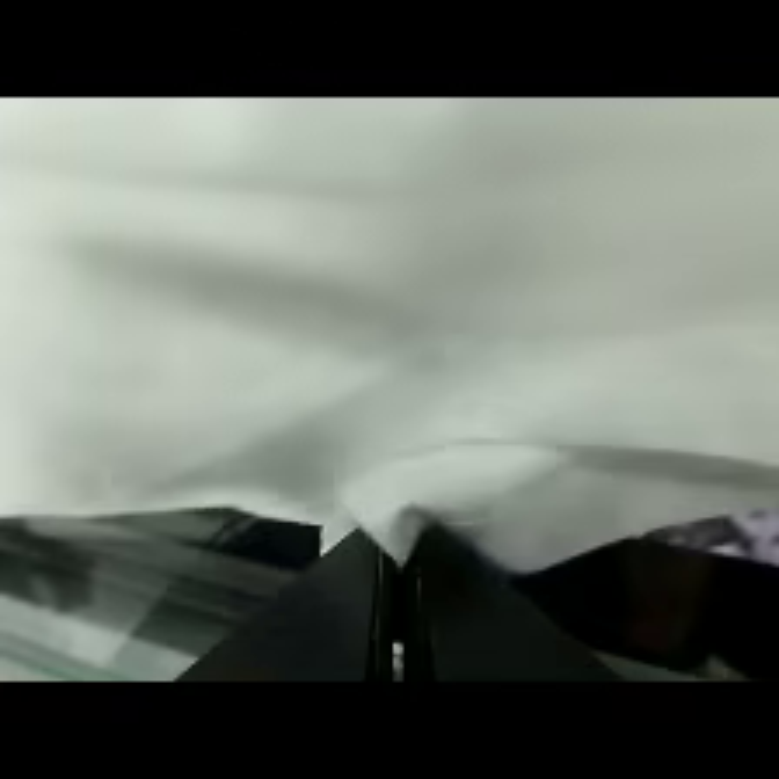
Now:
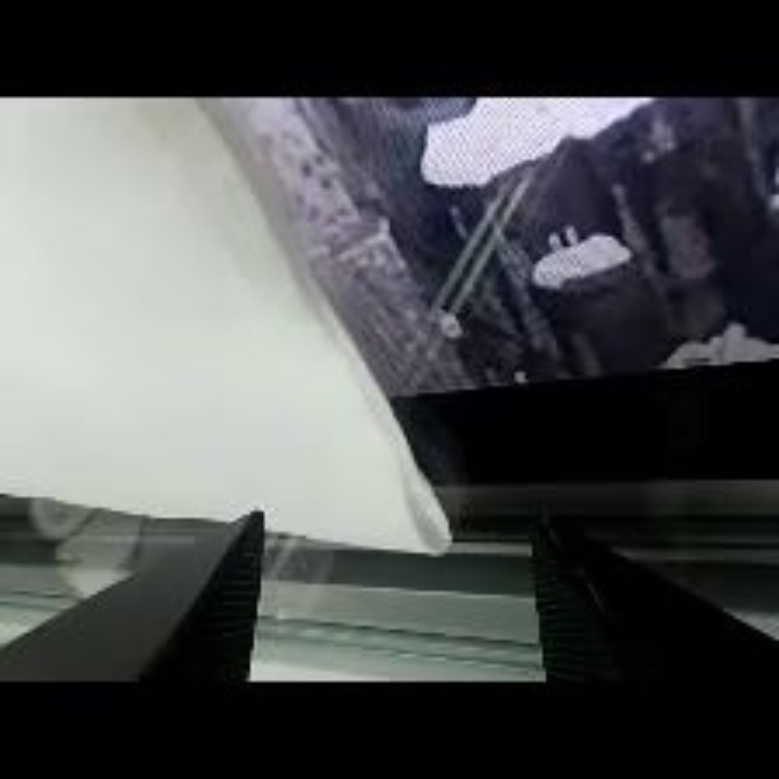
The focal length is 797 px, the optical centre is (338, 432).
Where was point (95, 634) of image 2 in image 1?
on the gripper
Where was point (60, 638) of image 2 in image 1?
on the gripper
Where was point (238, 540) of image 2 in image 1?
on the gripper
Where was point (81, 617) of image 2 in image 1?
on the gripper
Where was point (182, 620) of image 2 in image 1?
on the gripper
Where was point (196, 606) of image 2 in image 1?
on the gripper
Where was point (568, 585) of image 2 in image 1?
on the gripper
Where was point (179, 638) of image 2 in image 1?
on the gripper
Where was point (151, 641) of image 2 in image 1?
on the gripper
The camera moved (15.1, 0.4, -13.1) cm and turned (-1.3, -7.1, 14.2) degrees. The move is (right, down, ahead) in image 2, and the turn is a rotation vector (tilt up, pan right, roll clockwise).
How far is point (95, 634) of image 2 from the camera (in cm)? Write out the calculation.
In image 1: it moves with the camera, so can't triangulate
Estimated depth: about 11.3 cm
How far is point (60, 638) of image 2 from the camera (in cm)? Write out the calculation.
In image 1: it moves with the camera, so can't triangulate
Estimated depth: about 11.2 cm
